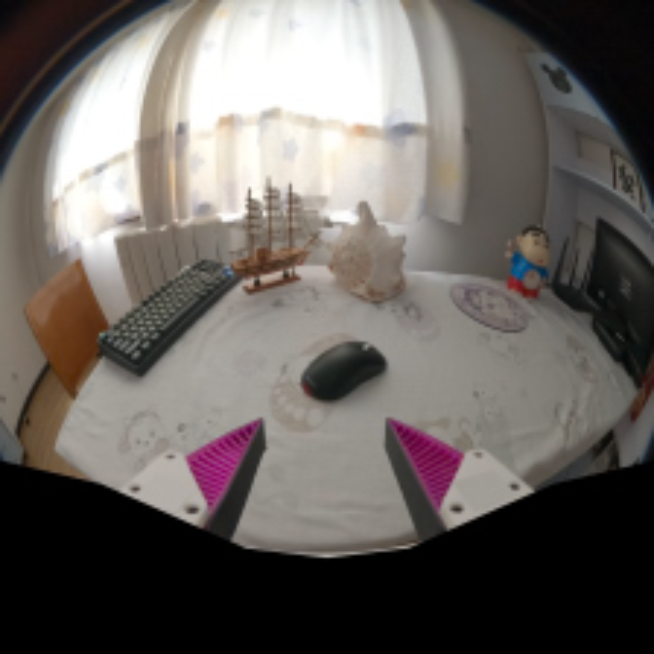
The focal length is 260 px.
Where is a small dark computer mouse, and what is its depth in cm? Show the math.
Pixel: (343, 369)
Endpoints: (330, 351), (352, 386)
Apparent size = √((352 − 330)² + (386 − 351)²) = 41 px
Actual size ≈ 5.4 cm
Depth = focal length × actual size ÷ apparent size = 260 × 5.4 ÷ 41 = 34.2 cm
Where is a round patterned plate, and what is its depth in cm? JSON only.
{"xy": [491, 308], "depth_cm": 52.9}
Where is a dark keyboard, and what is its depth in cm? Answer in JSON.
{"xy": [150, 328], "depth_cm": 35.0}
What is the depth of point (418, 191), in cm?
64.4
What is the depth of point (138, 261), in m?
0.784
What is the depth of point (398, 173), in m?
0.619
